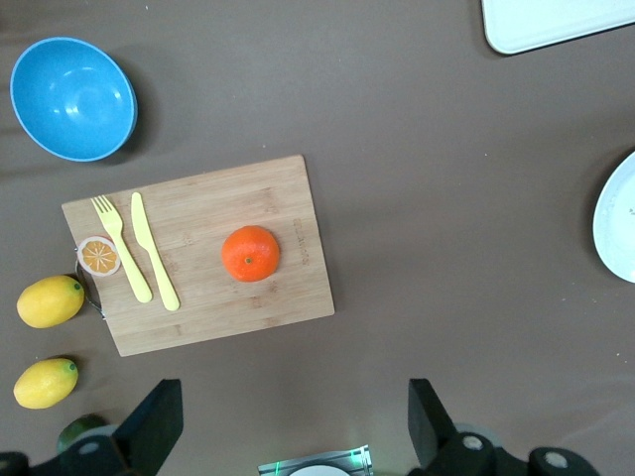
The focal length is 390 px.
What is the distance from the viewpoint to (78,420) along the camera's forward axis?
58.9cm

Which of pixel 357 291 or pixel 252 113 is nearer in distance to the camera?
pixel 252 113

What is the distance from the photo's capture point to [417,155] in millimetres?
531

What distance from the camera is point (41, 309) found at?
499 millimetres

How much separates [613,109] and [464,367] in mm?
436

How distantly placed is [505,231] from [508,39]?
10.26 inches

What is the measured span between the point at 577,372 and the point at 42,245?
0.86 meters

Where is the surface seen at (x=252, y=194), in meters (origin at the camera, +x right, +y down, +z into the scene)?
(-0.092, -0.064, 0.521)

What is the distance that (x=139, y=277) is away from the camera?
53.6cm

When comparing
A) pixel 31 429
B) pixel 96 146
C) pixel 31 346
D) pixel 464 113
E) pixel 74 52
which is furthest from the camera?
pixel 31 429

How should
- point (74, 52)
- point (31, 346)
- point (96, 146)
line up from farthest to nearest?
point (31, 346), point (96, 146), point (74, 52)

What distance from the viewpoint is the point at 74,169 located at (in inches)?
20.08

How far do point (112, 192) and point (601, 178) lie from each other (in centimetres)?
69.4

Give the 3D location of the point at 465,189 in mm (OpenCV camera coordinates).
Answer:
(207, -75, 548)

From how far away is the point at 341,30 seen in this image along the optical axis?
48.5 centimetres

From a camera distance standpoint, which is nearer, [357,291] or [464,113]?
[464,113]

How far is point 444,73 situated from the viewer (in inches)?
19.89

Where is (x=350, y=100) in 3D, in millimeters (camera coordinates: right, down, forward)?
(40, -188, 508)

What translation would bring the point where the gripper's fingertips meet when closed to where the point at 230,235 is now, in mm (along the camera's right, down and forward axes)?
(-107, -71, 337)

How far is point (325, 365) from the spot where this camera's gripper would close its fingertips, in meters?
0.47

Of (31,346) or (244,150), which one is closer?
(244,150)

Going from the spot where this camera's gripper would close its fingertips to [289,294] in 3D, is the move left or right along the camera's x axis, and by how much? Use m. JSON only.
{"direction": "left", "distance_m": 0.036}

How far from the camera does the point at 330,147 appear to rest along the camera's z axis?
1.712ft

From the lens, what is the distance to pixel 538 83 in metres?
0.52

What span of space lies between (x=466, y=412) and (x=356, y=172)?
1.476 ft

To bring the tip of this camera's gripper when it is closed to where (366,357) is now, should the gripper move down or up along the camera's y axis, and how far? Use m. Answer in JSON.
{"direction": "down", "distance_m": 0.121}

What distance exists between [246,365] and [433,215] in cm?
36.6
